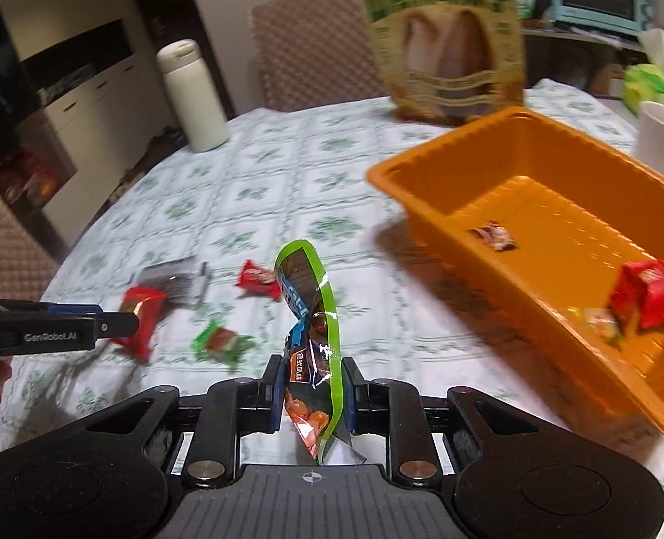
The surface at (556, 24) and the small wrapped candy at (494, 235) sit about 1032 millimeters from each other.
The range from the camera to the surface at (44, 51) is 1452 millimeters.
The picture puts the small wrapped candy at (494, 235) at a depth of 272 millimeters.
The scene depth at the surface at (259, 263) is 320 millimeters.
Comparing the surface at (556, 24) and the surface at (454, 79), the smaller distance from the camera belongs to the surface at (454, 79).
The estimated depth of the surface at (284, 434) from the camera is 206 millimeters.
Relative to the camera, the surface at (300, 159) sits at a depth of 446 millimeters.
